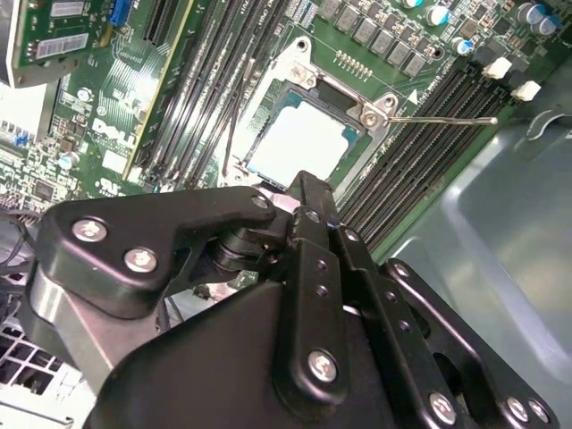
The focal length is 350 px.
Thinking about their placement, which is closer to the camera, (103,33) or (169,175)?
(103,33)

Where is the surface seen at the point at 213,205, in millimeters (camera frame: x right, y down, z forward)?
(-20, -2, 99)

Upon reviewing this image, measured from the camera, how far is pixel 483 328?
155 mm

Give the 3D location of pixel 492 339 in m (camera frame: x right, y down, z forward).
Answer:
(0.088, 0.053, 0.148)

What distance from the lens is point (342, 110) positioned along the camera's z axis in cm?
19.7

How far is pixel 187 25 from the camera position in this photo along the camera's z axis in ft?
0.51

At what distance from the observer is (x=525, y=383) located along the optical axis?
3.54 inches

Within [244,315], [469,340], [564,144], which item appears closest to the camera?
[244,315]

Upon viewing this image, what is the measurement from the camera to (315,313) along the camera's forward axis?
7.4 centimetres

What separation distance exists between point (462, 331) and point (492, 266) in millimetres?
82

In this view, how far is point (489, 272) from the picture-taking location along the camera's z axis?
0.17m

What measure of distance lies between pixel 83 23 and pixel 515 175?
0.717 ft

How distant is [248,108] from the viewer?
0.20m

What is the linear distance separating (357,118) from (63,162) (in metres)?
0.18

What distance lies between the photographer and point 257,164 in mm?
211

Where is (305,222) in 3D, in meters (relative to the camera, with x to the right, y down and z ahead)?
(0.007, 0.003, 0.115)

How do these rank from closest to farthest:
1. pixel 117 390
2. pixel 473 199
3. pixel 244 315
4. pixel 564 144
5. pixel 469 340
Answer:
pixel 117 390 → pixel 244 315 → pixel 469 340 → pixel 564 144 → pixel 473 199

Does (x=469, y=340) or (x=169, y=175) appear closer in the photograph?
(x=469, y=340)

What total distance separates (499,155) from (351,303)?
0.15 metres

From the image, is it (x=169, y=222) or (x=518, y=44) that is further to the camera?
(x=518, y=44)

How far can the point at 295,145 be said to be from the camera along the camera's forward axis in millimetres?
202

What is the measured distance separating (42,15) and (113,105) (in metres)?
0.08
